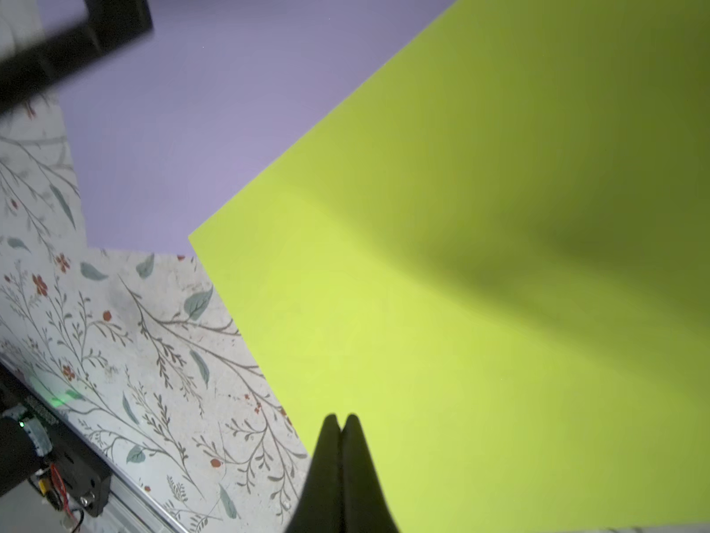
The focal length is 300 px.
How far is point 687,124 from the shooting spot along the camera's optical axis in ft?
0.319

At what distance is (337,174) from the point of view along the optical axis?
0.446 feet

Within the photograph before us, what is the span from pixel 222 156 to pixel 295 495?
20.2cm

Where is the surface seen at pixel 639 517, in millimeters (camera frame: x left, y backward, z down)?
(-119, -132, 98)

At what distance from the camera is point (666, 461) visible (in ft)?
0.404

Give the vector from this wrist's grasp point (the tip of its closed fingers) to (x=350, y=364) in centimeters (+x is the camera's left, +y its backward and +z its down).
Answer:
(0.0, -6.3, -0.1)

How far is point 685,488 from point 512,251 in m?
0.109

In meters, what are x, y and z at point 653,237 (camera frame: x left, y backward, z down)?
(-0.103, -0.107, -0.009)

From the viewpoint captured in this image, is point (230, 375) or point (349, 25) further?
point (230, 375)

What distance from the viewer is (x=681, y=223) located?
0.104 metres

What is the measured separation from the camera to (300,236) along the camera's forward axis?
15.0cm

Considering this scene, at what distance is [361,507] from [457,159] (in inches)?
4.35

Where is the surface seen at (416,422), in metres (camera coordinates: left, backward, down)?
(-0.031, -0.155, 0.074)

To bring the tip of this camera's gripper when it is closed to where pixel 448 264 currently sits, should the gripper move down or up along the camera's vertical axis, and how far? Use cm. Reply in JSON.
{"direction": "up", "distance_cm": 5.0}

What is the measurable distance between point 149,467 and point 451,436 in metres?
0.259

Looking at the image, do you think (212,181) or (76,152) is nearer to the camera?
(212,181)

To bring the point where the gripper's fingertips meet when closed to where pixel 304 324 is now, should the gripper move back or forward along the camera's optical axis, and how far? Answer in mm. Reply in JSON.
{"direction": "forward", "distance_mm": 66}

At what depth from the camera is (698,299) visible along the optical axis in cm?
10.7

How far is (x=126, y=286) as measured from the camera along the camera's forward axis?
204 mm

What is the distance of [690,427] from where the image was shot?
0.118 meters

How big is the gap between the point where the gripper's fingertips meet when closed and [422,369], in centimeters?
6.2

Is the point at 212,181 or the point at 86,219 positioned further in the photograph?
the point at 86,219

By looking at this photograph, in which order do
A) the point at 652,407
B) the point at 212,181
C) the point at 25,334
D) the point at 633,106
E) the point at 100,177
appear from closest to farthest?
the point at 633,106, the point at 652,407, the point at 212,181, the point at 100,177, the point at 25,334

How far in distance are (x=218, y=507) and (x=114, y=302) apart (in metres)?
0.166

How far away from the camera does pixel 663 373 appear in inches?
4.57

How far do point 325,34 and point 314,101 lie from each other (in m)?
0.024

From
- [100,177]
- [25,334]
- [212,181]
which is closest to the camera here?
[212,181]
